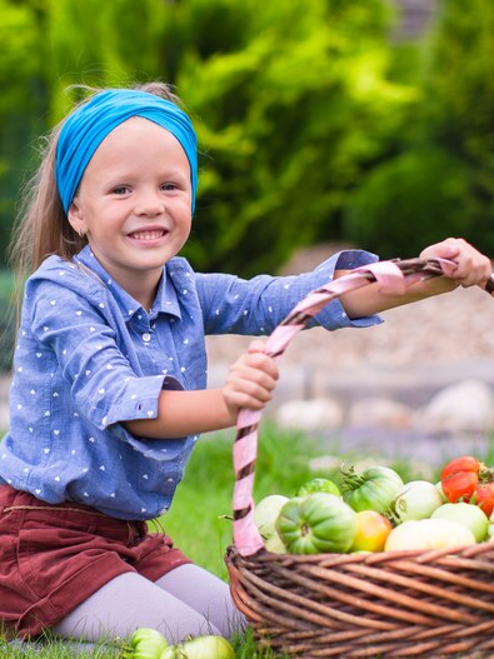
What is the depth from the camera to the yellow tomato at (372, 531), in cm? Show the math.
Edge pixels: (372, 510), (372, 552)
Physical size across the view ≈ 7.9 cm
Size in pixels = 552 - 510 = 42 px
Focal length ≈ 1130 px
Depth = focal length · physical size / size in pixels = 1130 · 7.9 / 42 = 212.5 cm
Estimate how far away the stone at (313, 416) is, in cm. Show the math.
Edge pixels: (275, 418), (343, 412)
Physical size across the view ≈ 32.4 cm
Size in pixels = √((343 - 275)² + (418 - 412)²) = 68 px
Depth = focal length · physical size / size in pixels = 1130 · 32.4 / 68 = 538.4 cm
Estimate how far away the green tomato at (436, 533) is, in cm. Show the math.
Edge pixels: (385, 541), (475, 538)
Physical size across the view ≈ 16.3 cm
Size in pixels = √((475 - 385)² + (541 - 538)²) = 90 px
Depth = focal length · physical size / size in pixels = 1130 · 16.3 / 90 = 204.7 cm
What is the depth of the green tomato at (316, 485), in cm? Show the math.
Edge pixels: (297, 492), (340, 492)
Physical size across the view ≈ 8.7 cm
Size in pixels = 340 - 297 = 43 px
Depth = focal length · physical size / size in pixels = 1130 · 8.7 / 43 = 228.6 cm
